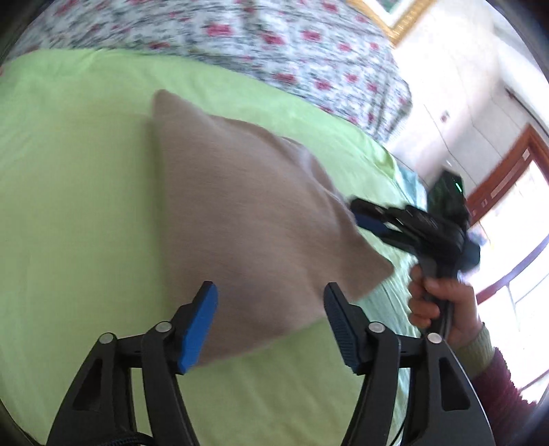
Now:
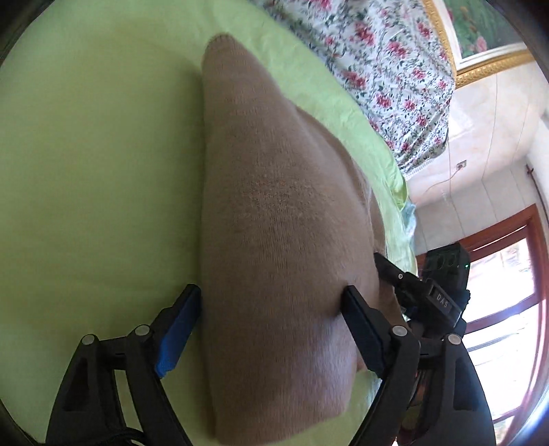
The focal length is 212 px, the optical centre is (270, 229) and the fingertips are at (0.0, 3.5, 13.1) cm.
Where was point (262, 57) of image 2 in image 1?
[198, 94]
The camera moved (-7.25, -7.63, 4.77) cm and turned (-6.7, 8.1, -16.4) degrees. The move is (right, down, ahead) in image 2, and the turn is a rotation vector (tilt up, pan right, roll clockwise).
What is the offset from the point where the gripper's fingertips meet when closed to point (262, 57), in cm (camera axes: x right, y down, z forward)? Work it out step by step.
Same point in image 1: (198, 94)
Lens distortion: too large to triangulate
Depth ≈ 20.3 cm
Right of the camera ≈ -1.0 cm
Down from the camera ≈ -21.9 cm
Offset = (right, down, depth) − fingertips = (-1.0, -21.9, 20.3) − (0.0, 3.5, 13.1) = (-1.0, -25.4, 7.2) cm
Is that point where the fingertips would close? no
